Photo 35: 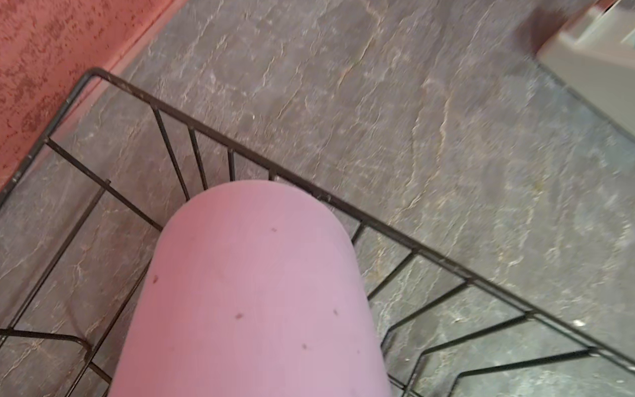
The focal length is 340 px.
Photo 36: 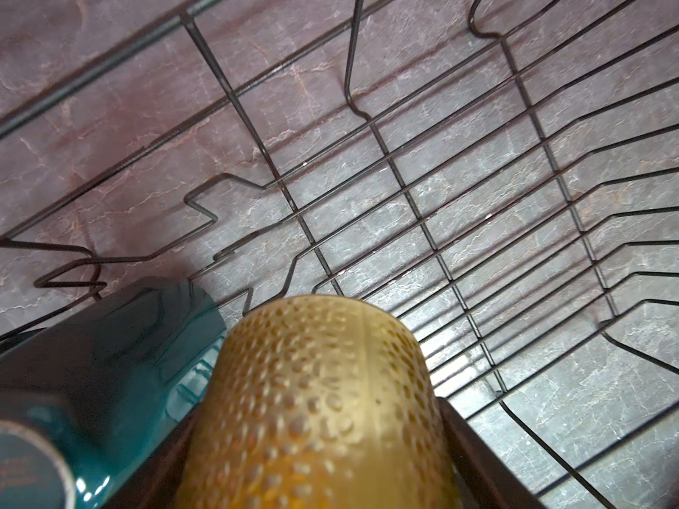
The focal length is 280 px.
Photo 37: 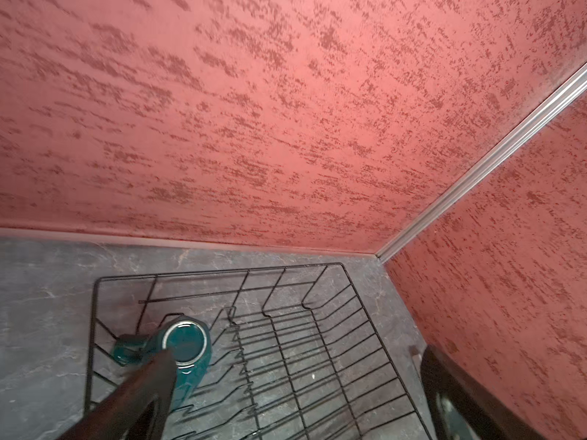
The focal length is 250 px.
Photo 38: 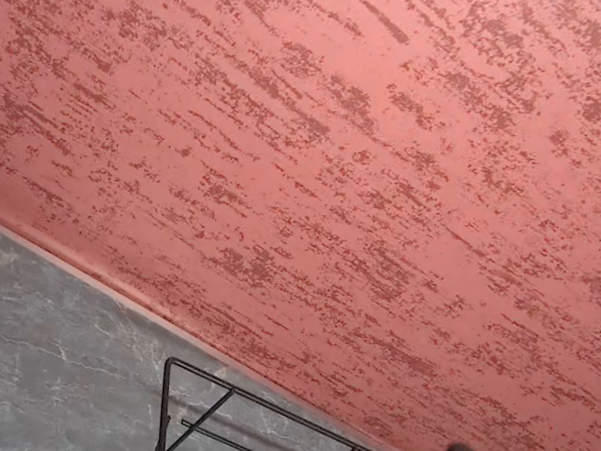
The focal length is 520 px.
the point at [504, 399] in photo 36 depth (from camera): 274 mm
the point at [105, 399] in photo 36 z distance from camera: 98 mm
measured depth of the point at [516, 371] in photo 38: 718 mm
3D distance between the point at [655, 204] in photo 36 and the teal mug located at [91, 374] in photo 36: 416 mm
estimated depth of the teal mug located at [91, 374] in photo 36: 99 mm
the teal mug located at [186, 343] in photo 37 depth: 286 mm
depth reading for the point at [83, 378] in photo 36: 96 mm
